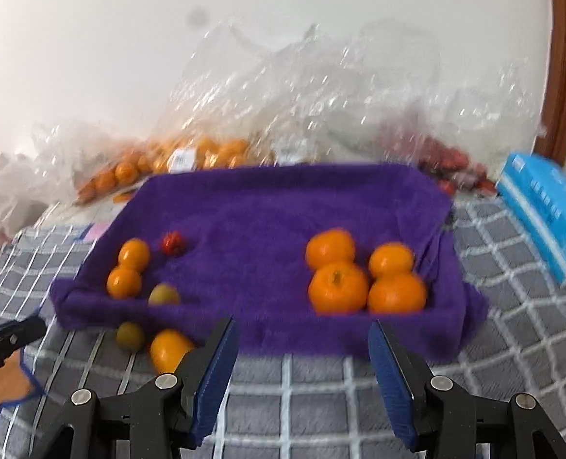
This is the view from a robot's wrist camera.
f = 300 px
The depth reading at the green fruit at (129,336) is 8 in.
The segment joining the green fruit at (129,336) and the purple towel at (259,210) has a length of 7 in.
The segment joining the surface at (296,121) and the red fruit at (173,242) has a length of 8 in.
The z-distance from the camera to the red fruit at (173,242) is 11 in.
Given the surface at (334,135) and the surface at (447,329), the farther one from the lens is the surface at (334,135).
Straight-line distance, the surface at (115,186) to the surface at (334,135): 14 in.
